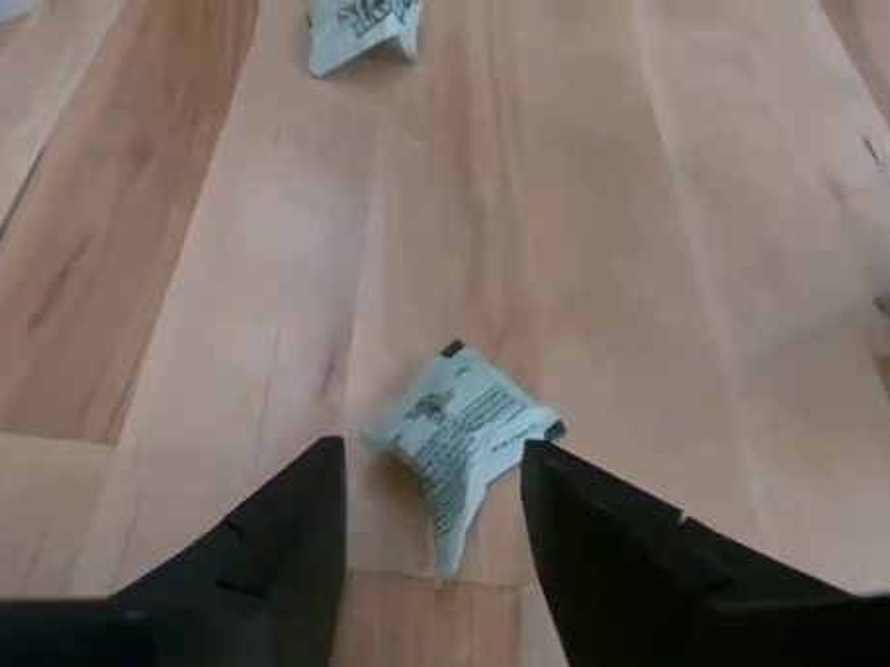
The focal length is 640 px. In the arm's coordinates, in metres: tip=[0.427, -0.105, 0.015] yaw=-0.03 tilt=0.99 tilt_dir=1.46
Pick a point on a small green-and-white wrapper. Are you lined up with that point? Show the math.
Small green-and-white wrapper: pixel (456, 427)
Where the gripper would land, going straight down: (430, 496)
Offset right in the image ≈ 0.007 m
Offset up in the image ≈ 0.015 m
Image right, in the arm's axes = (cos(yaw), sin(yaw)) = (cos(-0.03), sin(-0.03)) = (1.000, -0.030)
Image up, in the arm's axes = (-sin(yaw), cos(yaw)) = (0.030, 1.000)
Move = offset right · image right + offset up · image up = 0.007 · (1.000, -0.030) + 0.015 · (0.030, 1.000) = (0.007, 0.015) m
Goal = tip + move = (0.427, -0.105) + (0.007, 0.015) = (0.434, -0.090) m
Distance to move = √(0.007² + 0.015²) = 0.017 m
Lined up (within 0.02 m)? 0.017 < 0.02, so yes
